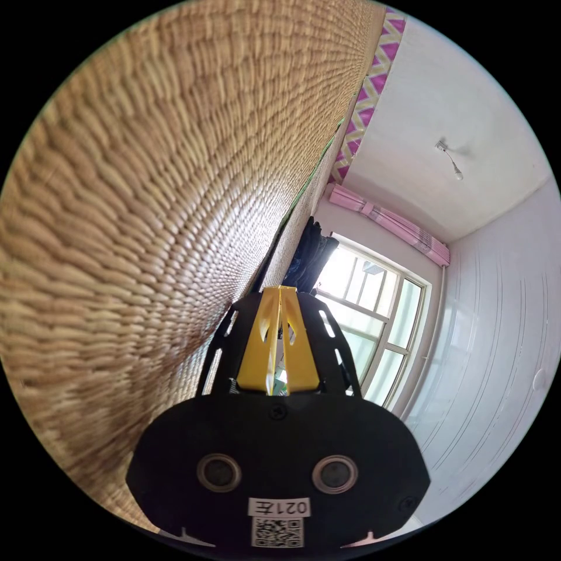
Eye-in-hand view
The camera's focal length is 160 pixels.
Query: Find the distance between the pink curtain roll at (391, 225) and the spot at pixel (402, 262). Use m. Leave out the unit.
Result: 0.79
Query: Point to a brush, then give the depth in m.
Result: Not in this picture
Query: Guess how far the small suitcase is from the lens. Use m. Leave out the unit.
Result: No small suitcase in this image
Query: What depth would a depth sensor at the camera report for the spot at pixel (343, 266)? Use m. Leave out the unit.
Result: 3.05
